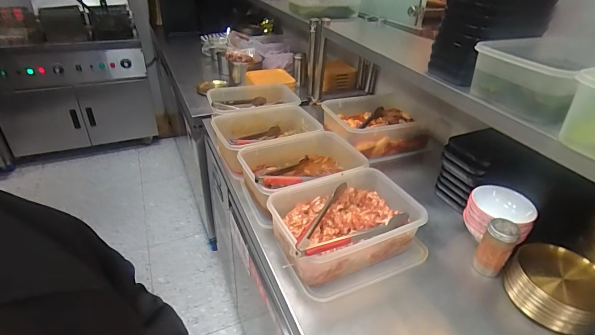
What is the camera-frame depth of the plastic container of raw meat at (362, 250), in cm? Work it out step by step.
Edge pixels: (281, 251), (417, 201)
True size across the line of sight ≈ 31.8 cm
Size in the image = √((417 − 281)² + (251 − 201)²) = 145 px
Focal length ≈ 350 px
Distance from the camera = focal length × true size / size in the image = 350 × 31.8 / 145 = 76.8 cm
